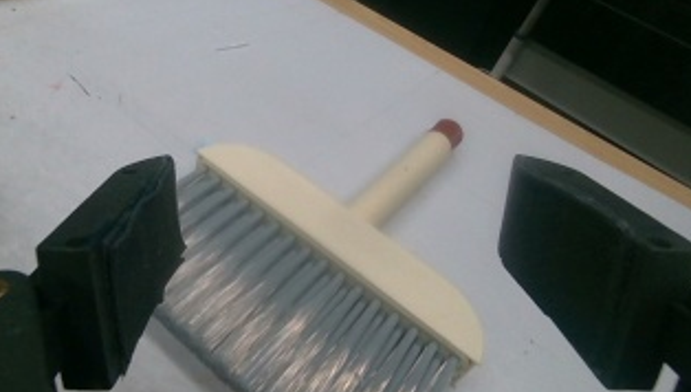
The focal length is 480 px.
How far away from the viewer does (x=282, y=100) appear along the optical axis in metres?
0.330

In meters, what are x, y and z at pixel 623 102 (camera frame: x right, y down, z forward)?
(0.849, -0.290, 1.528)

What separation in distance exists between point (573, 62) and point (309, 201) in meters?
1.563

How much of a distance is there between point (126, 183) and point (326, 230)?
0.147 meters

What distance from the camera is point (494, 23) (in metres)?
1.660

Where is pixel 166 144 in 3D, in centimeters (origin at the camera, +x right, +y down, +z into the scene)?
(-10.1, -2.9, 26.0)

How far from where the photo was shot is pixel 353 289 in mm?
214

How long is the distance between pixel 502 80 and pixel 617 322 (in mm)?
1735

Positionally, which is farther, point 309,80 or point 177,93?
point 309,80

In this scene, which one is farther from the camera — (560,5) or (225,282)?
(560,5)

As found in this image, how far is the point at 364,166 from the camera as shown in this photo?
308 mm

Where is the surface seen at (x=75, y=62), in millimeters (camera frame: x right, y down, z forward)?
(-171, -84, 284)

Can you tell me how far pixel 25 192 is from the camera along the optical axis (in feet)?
0.677

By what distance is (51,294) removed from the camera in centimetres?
6.4

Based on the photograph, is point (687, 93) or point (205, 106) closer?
point (205, 106)

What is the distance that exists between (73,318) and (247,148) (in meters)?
0.187

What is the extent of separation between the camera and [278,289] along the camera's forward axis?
0.204m

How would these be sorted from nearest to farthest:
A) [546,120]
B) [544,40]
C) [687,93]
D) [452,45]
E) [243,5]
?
[243,5] < [546,120] < [687,93] < [544,40] < [452,45]

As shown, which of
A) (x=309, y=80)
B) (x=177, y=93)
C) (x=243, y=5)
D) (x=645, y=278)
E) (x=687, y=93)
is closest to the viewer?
(x=645, y=278)

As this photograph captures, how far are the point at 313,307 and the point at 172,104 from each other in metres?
0.162

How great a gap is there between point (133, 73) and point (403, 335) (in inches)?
9.05

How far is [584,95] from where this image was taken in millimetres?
1581

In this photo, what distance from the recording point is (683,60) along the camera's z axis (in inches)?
55.10
